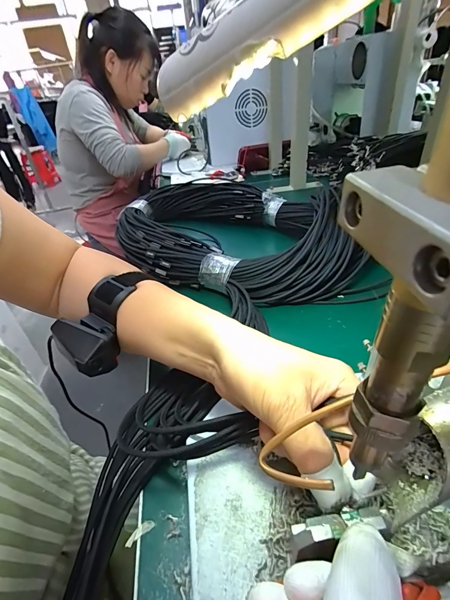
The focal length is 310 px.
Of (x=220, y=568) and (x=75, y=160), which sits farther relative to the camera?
(x=75, y=160)

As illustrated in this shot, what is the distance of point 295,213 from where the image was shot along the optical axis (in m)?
0.52

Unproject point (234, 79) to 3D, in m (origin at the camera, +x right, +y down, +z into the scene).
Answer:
(0.003, -0.076, 0.108)

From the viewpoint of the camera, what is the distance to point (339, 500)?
0.511 ft

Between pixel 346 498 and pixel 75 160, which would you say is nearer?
pixel 346 498

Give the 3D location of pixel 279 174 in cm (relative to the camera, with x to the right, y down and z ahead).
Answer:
(15.0, -34.3, 85.4)

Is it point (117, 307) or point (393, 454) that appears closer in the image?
point (393, 454)

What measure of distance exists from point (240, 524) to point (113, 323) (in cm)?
18.1

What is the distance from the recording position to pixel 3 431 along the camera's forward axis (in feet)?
0.51

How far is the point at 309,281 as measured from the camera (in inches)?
14.61

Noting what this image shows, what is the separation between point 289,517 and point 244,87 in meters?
0.98

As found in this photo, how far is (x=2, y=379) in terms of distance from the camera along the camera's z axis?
166 millimetres

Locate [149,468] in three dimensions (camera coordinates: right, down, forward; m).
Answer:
(-0.055, 0.123, 0.229)

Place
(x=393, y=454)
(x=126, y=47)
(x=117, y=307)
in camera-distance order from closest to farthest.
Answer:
(x=393, y=454)
(x=117, y=307)
(x=126, y=47)

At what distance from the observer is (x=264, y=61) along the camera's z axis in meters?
0.10

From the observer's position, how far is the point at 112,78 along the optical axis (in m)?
0.99

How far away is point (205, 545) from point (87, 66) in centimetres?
127.9

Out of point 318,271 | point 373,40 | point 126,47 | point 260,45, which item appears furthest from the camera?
point 126,47

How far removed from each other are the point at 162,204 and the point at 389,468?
0.58 m

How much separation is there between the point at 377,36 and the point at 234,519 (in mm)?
1067

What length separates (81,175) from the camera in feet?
3.40

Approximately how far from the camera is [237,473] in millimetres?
216

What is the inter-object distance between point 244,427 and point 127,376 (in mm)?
952
